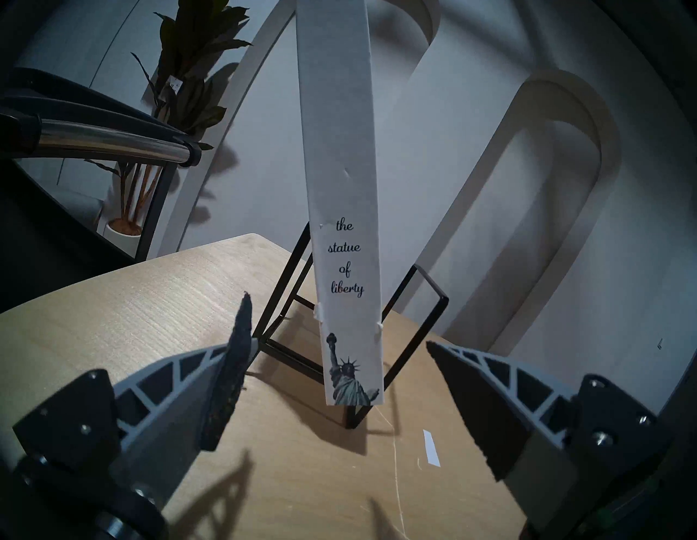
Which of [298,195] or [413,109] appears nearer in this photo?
[413,109]

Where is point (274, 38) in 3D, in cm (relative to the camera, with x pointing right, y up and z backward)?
(-39.5, 130.1, -129.8)

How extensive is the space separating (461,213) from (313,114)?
154.6 centimetres

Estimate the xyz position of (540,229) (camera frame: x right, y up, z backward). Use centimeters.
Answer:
(118.1, 24.5, -148.0)

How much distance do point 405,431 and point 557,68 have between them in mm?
1847

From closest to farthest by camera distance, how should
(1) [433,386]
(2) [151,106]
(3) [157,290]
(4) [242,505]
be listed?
(4) [242,505], (3) [157,290], (1) [433,386], (2) [151,106]

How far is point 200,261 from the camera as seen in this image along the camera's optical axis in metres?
0.339

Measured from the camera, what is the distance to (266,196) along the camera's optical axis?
153.6cm

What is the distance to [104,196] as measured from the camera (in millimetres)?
1429

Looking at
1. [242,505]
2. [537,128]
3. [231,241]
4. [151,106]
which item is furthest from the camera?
[537,128]

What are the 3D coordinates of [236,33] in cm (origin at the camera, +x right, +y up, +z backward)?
(-55.8, 122.2, -114.6)

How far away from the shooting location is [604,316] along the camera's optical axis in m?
1.371

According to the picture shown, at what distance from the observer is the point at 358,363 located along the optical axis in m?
0.170

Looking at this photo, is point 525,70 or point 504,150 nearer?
point 525,70

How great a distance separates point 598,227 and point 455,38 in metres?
1.275

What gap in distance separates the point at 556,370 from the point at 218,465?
1.993 m

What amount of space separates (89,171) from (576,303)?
3.103 meters

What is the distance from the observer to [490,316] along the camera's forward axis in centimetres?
161.8

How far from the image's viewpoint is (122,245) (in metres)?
1.235

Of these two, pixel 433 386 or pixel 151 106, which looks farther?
pixel 151 106

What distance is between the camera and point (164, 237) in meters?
1.452

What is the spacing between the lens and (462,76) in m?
1.152

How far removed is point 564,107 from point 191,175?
2226mm
